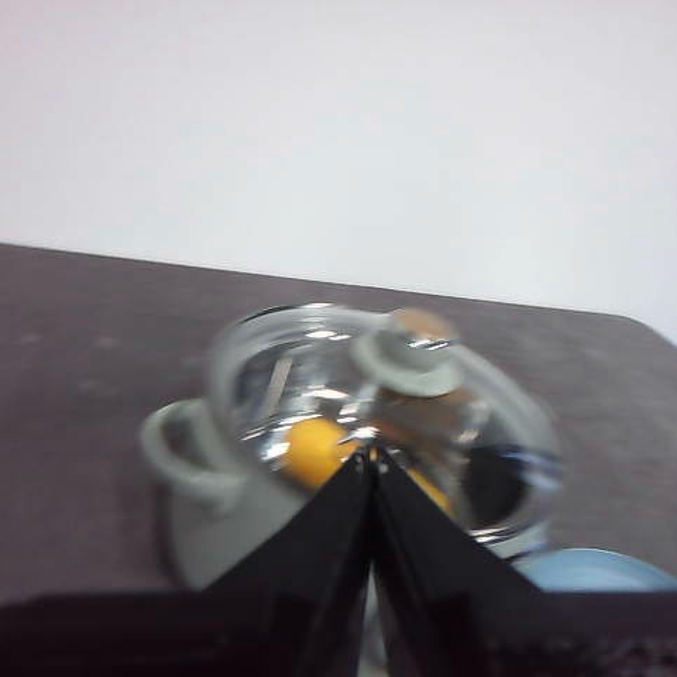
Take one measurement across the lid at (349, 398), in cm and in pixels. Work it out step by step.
True size: about 23.6 cm
Endpoints: (209, 363), (557, 452)
Size in the image = sqrt((557 - 209)^2 + (452 - 363)^2) = 359 px
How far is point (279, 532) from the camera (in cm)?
9.4
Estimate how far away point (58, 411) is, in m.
0.514
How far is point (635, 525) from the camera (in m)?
0.620
